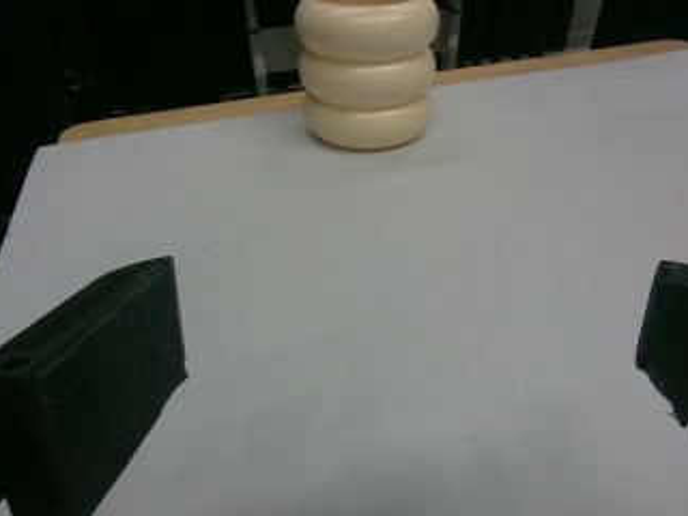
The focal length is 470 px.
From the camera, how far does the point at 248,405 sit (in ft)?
0.624

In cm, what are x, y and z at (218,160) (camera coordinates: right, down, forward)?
(-9.4, -7.4, 35.6)

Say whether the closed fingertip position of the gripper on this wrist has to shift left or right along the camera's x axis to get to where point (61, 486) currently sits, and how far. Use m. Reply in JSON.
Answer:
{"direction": "left", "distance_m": 0.051}

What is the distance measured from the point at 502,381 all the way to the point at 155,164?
0.288 meters

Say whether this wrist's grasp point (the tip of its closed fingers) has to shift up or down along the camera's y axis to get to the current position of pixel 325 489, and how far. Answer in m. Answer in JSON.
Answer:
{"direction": "down", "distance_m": 0.073}

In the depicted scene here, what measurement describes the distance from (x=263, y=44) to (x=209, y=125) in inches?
53.48

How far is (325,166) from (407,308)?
0.153m

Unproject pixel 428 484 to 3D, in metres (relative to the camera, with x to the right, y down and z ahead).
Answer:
(0.030, 0.079, 0.161)

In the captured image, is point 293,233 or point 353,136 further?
point 353,136

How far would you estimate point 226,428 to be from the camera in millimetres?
182

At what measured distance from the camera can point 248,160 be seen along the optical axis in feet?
1.162

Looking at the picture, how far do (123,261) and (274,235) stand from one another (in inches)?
3.32

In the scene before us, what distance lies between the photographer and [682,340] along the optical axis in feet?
0.246

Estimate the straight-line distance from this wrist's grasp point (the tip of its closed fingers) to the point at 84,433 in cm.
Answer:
7.1

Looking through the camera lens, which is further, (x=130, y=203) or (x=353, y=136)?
(x=353, y=136)

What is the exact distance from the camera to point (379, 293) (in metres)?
0.236

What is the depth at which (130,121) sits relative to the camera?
0.473 meters

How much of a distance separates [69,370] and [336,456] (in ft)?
0.419

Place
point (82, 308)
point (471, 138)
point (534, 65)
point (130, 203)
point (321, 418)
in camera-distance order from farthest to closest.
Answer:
point (534, 65) → point (471, 138) → point (130, 203) → point (321, 418) → point (82, 308)

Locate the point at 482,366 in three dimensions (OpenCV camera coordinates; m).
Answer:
(0.060, 0.047, 0.198)

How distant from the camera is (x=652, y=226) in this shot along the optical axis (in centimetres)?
26.9

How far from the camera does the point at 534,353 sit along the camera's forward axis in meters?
0.202

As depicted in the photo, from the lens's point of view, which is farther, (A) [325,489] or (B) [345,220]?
(B) [345,220]

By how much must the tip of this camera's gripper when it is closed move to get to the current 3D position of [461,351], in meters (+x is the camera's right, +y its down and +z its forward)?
(0.037, 0.034, 0.093)

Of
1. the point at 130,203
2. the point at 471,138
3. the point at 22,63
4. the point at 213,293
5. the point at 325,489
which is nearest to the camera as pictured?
the point at 325,489

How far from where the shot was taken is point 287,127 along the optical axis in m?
0.395

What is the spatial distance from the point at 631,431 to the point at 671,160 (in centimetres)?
24.9
